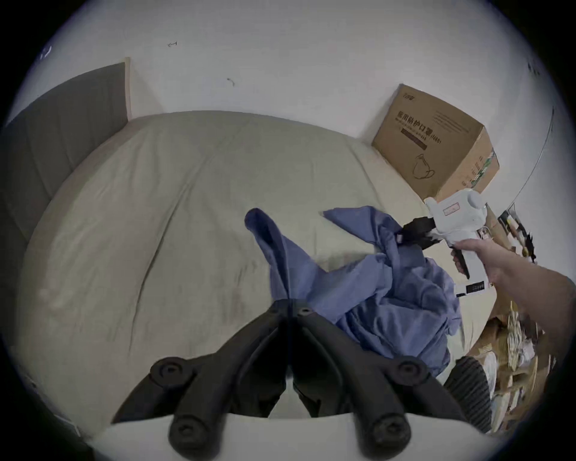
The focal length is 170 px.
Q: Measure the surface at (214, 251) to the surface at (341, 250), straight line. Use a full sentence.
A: The real-world distance between the surface at (214, 251) and the surface at (341, 250) is approximately 21.7 centimetres.
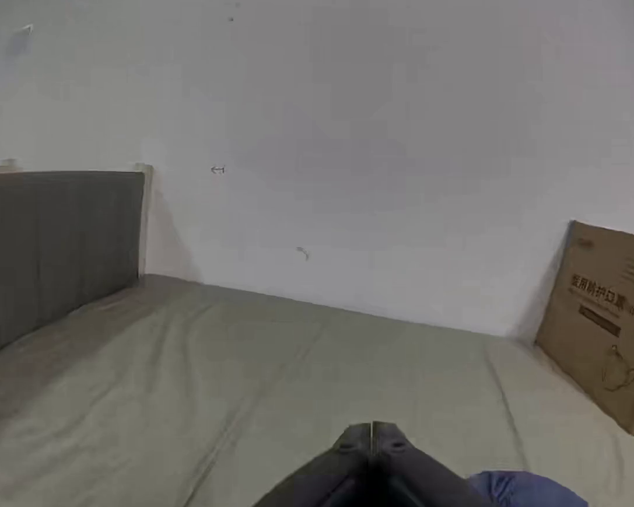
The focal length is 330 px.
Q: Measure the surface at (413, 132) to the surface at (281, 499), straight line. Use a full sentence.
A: The real-world distance between the surface at (413, 132) and the surface at (281, 499) is approximately 107.5 centimetres.
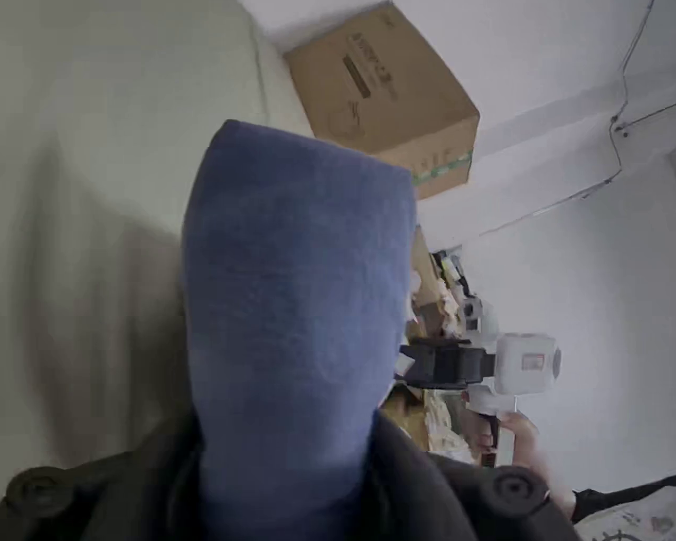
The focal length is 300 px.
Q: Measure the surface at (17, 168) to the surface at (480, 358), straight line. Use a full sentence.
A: The real-world distance between the surface at (17, 168) and the surface at (480, 358) is approximately 40.0 centimetres.
